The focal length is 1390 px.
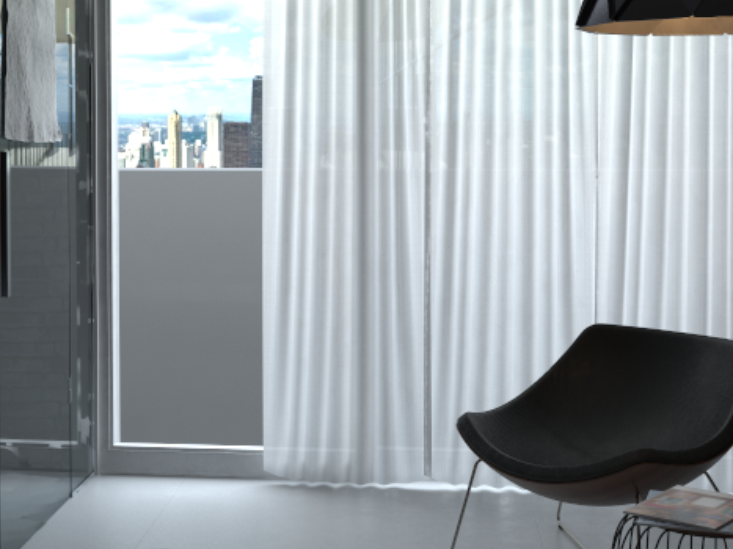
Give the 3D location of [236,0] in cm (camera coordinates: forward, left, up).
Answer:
(521, 50, 104)

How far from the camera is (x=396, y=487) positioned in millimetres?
5252

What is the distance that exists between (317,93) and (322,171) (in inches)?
11.8

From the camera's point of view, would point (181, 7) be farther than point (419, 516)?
Yes

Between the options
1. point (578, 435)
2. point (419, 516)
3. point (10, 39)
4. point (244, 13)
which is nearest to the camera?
point (10, 39)

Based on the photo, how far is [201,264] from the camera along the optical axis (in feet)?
17.5

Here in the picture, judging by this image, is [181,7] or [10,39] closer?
[10,39]

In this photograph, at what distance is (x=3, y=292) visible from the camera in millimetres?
4149

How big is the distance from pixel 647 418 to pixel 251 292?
63.2 inches

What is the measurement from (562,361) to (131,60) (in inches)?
78.6

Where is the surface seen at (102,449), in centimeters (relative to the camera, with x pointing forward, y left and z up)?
(536, 102, -68)

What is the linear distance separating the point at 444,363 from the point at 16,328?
163 centimetres

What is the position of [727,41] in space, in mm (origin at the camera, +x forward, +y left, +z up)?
(5010, -1281, 833)

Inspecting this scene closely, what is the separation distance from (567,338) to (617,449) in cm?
75

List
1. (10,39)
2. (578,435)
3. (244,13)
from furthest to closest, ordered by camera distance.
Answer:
1. (244,13)
2. (578,435)
3. (10,39)

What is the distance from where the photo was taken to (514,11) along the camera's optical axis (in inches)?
200

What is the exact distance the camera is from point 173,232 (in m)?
5.32

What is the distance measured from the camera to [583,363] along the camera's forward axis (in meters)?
4.65

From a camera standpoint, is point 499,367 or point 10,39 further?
point 499,367

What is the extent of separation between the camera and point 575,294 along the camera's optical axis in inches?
203

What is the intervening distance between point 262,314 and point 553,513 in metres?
1.26

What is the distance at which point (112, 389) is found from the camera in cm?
534

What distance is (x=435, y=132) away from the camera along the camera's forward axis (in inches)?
201
